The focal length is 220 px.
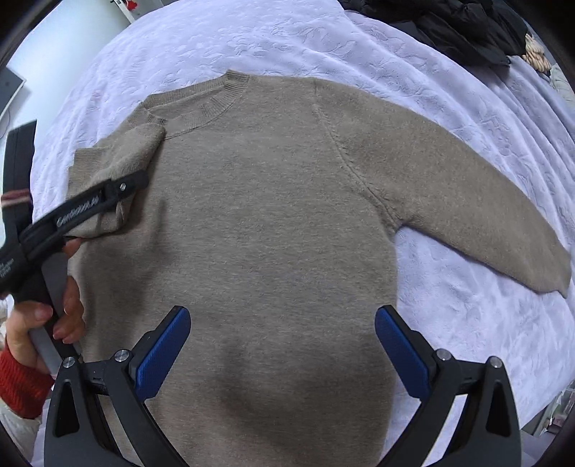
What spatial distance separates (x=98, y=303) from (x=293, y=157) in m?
0.273

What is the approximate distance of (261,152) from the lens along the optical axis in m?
0.204

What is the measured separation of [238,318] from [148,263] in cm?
10.6

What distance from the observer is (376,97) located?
0.655 ft

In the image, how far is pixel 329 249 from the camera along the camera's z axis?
17.4 cm

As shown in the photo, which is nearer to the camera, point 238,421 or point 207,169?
point 238,421

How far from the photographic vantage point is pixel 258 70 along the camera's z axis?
23.1cm

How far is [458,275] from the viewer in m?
0.154

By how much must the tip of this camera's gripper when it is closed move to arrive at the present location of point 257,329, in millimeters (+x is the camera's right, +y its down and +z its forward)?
(-21, 31, 38)

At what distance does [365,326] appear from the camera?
0.155 m

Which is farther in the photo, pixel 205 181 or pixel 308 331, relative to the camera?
pixel 205 181

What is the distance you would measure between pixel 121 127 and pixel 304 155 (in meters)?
0.281

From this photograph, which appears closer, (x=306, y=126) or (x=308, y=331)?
(x=308, y=331)

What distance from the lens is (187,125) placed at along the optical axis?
223mm

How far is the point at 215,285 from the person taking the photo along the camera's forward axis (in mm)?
179

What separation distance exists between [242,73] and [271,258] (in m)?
0.235

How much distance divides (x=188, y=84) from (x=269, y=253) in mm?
281

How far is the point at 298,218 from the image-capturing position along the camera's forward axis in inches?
7.25

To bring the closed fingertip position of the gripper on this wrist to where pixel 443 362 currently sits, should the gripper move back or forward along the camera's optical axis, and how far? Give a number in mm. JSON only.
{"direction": "back", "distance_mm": 73}

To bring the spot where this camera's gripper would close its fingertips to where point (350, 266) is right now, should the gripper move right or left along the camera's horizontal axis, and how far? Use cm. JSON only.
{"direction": "right", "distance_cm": 5.3}

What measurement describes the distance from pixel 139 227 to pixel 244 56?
0.936 feet

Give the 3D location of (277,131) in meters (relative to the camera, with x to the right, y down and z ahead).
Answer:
(-0.005, -0.116, 0.208)

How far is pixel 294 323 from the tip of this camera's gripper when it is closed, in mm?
44

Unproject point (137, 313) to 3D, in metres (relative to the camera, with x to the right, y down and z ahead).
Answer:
(-0.144, 0.068, 0.178)

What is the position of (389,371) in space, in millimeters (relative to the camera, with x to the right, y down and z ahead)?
(87, 103, 143)
